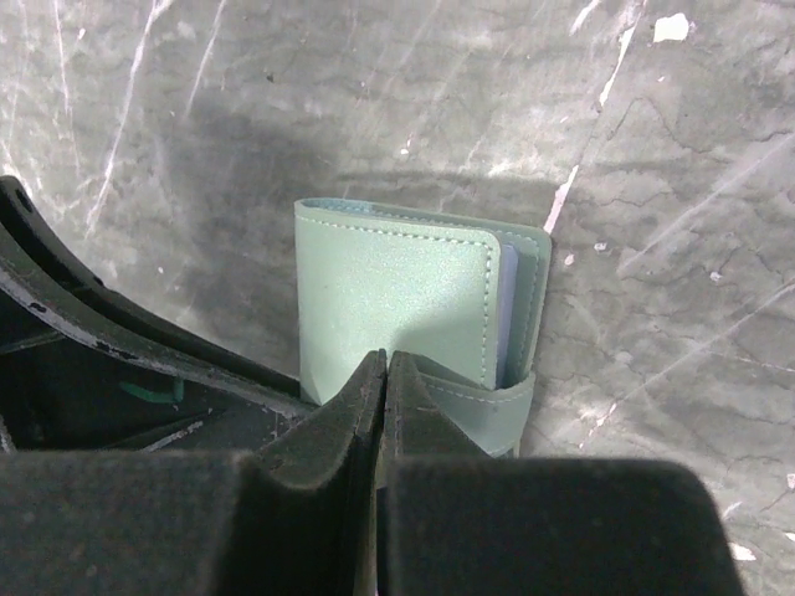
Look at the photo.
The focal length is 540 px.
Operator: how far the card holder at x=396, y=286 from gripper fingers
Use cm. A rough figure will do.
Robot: 2 cm
